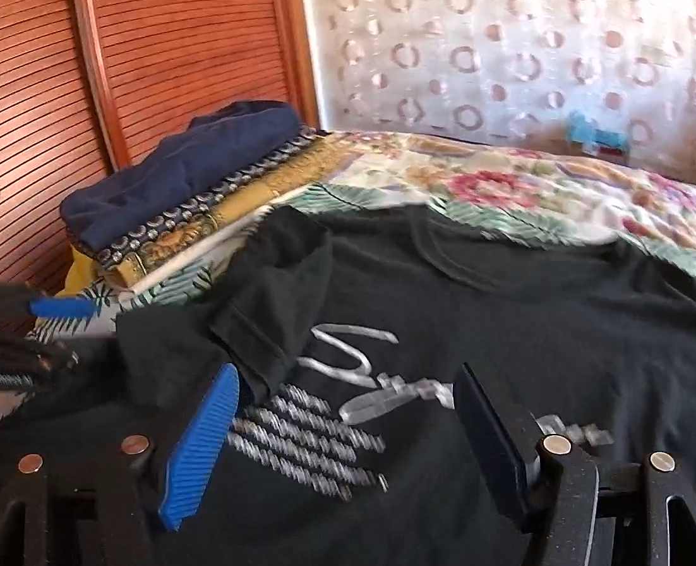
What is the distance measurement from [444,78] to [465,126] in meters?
0.265

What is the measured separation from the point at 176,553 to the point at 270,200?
1.145ft

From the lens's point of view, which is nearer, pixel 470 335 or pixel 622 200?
pixel 470 335

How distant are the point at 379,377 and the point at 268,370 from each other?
0.072m

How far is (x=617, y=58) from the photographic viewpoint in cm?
126.1

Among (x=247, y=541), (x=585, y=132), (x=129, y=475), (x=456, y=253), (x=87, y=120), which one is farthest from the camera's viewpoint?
(x=585, y=132)

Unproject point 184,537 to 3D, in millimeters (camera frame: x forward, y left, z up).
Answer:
(167, 86, -136)

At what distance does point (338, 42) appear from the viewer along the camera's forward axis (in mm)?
1859

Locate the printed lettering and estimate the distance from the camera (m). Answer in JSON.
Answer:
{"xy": [331, 430], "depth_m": 0.224}

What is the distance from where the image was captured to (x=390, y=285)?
12.59 inches

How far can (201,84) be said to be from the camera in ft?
2.872

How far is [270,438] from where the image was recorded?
0.729 feet

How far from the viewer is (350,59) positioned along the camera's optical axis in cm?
189.1

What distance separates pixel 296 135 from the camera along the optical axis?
0.457 meters

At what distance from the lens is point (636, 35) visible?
44.74 inches

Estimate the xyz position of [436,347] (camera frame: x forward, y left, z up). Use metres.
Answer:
(0.262, -0.059, -0.043)

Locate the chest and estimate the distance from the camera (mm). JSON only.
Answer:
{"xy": [454, 321], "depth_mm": 280}

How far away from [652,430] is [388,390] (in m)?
0.173

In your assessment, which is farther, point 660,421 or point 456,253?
point 456,253
